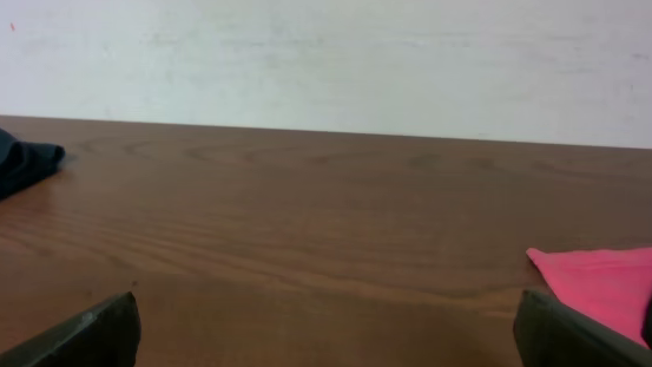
Q1. Nearer to camera: the point at (436, 334), or the point at (514, 17)?
(A) the point at (514, 17) (B) the point at (436, 334)
A1. (B)

Q2. What's nearer the camera in this picture, the point at (213, 269) or the point at (643, 35)?
(A) the point at (643, 35) (B) the point at (213, 269)
A2. (B)

Q3. Say which is more distant from the camera: the point at (340, 282) or the point at (47, 244).
(A) the point at (340, 282) (B) the point at (47, 244)
A3. (B)

Q4. Q: distance between the point at (340, 282) and the point at (643, 35)?
(A) 487mm (B) 232mm
A4. (A)

Q5. Looking at this photo, what's the depth of the point at (492, 172)?
(A) 863mm (B) 286mm (C) 497mm (D) 1499mm
A5. (C)

Q6. Tell me the distance between the point at (514, 17) and the point at (213, 269).
(A) 4629mm (B) 477mm (C) 2170mm (D) 1018mm
A6. (B)

